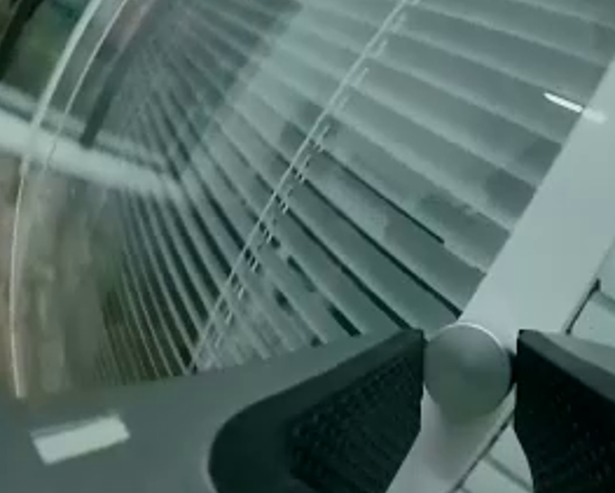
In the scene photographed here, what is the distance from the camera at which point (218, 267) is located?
29.1 cm

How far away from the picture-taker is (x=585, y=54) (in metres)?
0.108

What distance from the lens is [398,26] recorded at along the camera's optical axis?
196mm

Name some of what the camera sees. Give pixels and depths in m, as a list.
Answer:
- small round knob [468, 363]: 0.113 m

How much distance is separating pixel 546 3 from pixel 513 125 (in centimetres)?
7.5

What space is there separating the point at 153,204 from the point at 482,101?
1.171 ft

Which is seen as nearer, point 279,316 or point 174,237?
point 279,316

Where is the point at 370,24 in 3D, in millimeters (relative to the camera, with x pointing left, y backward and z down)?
(-32, -215, -151)

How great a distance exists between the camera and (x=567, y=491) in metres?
0.069

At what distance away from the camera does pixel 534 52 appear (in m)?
0.128

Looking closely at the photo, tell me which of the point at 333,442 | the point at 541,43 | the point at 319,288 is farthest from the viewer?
the point at 319,288

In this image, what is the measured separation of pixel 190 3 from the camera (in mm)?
506

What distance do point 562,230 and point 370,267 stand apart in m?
0.105

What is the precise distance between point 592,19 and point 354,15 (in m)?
0.172

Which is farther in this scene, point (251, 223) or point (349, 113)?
point (251, 223)

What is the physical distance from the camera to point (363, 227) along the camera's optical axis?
0.193m

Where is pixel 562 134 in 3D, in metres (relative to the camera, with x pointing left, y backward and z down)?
(-0.104, -0.116, -0.046)

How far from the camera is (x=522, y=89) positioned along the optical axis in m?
0.132
